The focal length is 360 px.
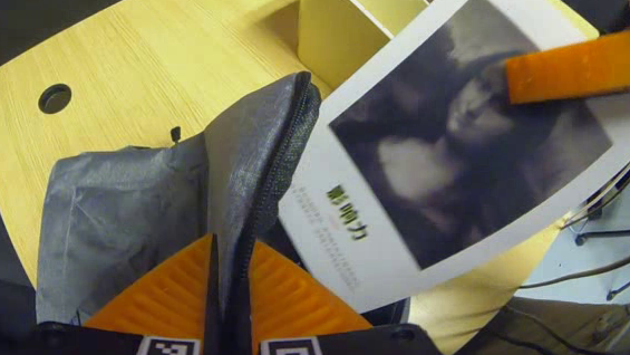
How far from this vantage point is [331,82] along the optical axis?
0.468 metres

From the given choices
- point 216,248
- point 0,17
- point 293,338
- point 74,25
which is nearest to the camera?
point 293,338

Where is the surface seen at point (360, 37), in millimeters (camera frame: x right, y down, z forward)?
(56, -165, 356)

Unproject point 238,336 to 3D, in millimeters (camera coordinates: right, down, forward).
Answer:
(-17, 51, 88)

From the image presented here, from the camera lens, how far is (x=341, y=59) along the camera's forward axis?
41.6 centimetres

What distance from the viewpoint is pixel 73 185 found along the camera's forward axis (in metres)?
0.329

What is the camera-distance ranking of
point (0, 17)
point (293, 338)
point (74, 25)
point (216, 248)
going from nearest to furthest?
point (293, 338) → point (216, 248) → point (0, 17) → point (74, 25)

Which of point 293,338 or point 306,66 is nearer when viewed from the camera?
point 293,338

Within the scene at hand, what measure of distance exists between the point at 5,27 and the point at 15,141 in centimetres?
21.3

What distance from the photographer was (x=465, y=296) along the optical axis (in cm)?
40.5

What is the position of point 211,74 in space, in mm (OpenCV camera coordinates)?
(-142, -161, 459)

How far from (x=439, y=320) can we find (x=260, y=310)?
1.223 feet

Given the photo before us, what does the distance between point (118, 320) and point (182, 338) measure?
19mm

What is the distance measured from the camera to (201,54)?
47.0 cm

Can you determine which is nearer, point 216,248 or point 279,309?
point 279,309

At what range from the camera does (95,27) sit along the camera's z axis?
0.457m

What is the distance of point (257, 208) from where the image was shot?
0.136 m

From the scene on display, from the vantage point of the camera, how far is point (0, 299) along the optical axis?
521 millimetres

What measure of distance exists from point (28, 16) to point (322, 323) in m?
0.599

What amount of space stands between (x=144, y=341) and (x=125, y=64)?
499 millimetres

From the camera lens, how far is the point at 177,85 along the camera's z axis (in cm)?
44.4

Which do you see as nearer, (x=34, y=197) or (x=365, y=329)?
(x=365, y=329)
